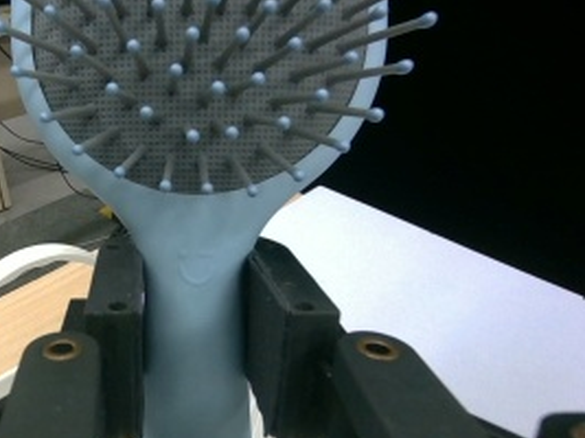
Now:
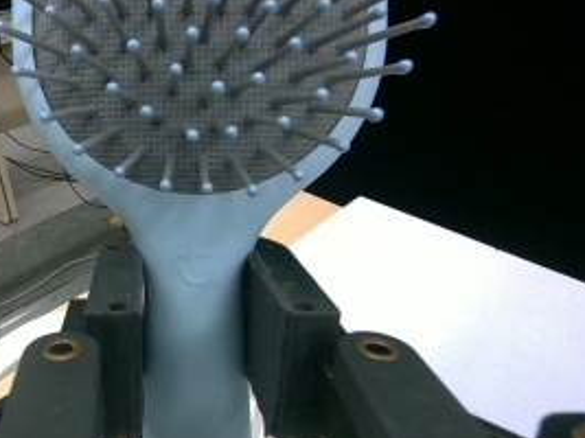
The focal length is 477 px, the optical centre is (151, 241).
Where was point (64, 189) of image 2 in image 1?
[57, 180]
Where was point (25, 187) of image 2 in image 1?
[18, 176]
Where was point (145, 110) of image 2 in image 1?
moved
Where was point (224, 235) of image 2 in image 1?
moved
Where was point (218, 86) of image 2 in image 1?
moved
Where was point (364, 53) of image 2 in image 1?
on the gripper
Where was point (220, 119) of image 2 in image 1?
moved
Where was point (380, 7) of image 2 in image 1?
on the gripper
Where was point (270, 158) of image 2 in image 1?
on the gripper
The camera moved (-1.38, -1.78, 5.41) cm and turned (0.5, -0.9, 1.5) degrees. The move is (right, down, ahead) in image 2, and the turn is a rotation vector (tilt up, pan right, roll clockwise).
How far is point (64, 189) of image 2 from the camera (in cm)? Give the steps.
Same point in image 1: (57, 180)
Lens distortion: small
Corrected for the turn = (57, 180) rotated by (-0.5, 0.9, -1.5) degrees = (63, 187)
Shift in y = 187 − 189 = -2 px, too small to triangulate
Depth by eye ≈ 194.1 cm
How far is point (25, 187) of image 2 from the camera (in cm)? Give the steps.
Same point in image 1: (18, 176)
Lens distortion: small
Corrected for the turn = (18, 176) rotated by (-0.5, 0.9, -1.5) degrees = (25, 184)
Shift in y = 184 − 187 = -3 px, too small to triangulate
Depth by eye ≈ 196.2 cm
